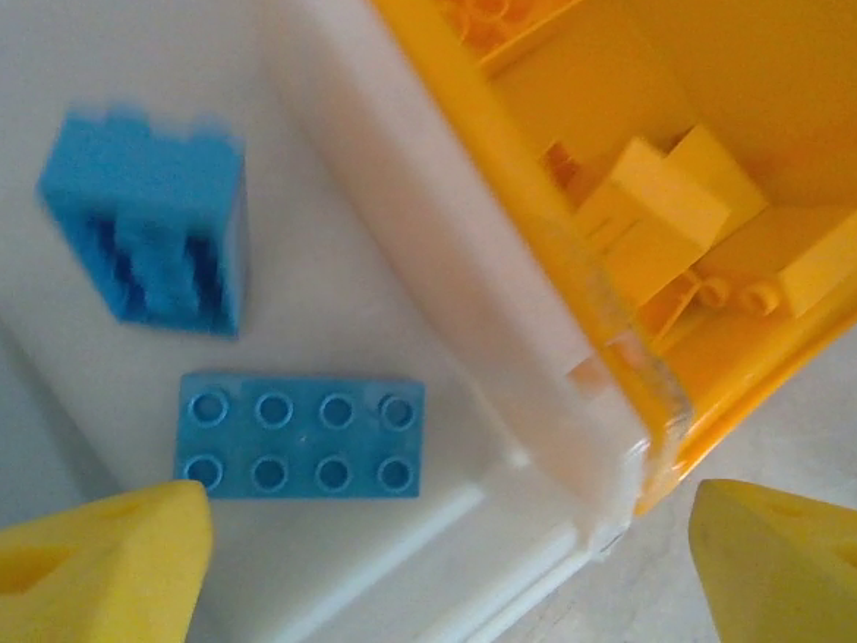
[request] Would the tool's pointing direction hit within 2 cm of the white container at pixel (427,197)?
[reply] nope
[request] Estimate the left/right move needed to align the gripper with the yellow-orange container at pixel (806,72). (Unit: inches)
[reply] Roughly 4.0 in to the right.
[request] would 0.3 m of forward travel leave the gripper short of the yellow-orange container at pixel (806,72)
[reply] nope
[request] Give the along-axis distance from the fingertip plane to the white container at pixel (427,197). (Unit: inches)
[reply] That'd be 1.5 in.
